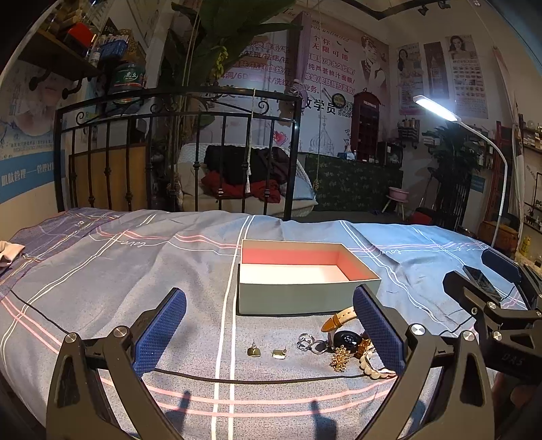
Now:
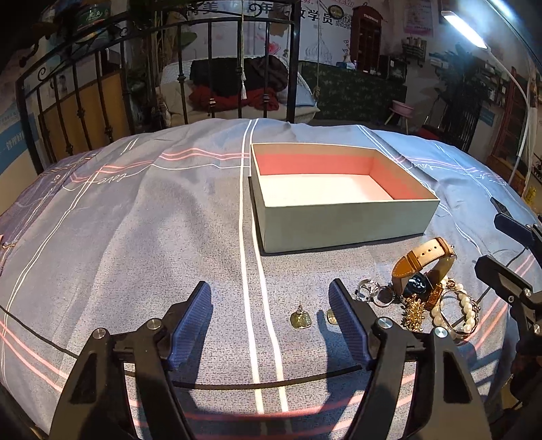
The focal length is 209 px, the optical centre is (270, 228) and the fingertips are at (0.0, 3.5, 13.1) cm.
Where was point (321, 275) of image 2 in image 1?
[275, 330]
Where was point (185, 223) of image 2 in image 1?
[188, 288]
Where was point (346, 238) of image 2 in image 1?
[298, 309]
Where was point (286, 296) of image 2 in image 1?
[247, 339]
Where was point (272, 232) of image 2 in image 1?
[244, 300]
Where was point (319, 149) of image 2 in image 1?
[294, 245]
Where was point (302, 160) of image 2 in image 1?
[279, 254]
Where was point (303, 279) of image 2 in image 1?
[261, 331]
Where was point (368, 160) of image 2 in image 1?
[335, 253]
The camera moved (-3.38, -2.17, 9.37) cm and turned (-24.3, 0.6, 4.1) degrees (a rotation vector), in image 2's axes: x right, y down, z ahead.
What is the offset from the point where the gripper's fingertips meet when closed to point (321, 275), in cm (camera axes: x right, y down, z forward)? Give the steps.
In image 1: (275, 330)
Lens distortion: small
Corrected for the turn = (275, 330) rotated by (24.3, -0.6, -4.1) degrees = (276, 234)
Parallax in x = 276 − 321 = -45 px
Pixels from centre = 276 − 270 = 6 px
Depth = (focal length × move right − pixels from centre × move ahead) ÷ parallax = (209 × (-3.38) − 6 × 9.37) ÷ (-45) = (-706.42 − 56.22) ÷ (-45) = -762.64 ÷ (-45) = 16.9 cm
Right of the camera ≈ 4.3 cm
Down from the camera ≈ 3.9 cm
Offset = (right, down, depth) − fingertips = (4.3, 3.9, 16.9) − (0.0, 3.5, 13.1) = (4.3, 0.4, 3.8) cm
Between the fingers? no
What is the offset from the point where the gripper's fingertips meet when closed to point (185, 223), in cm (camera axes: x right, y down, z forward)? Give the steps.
In image 1: (188, 288)
Lens distortion: too large to triangulate
Estimated depth ≈ 19.7 cm
Right of the camera ≈ -8.6 cm
Down from the camera ≈ -0.5 cm
Offset = (right, down, depth) − fingertips = (-8.6, -0.5, 19.7) − (0.0, 3.5, 13.1) = (-8.6, -4.0, 6.6) cm
Between the fingers? no
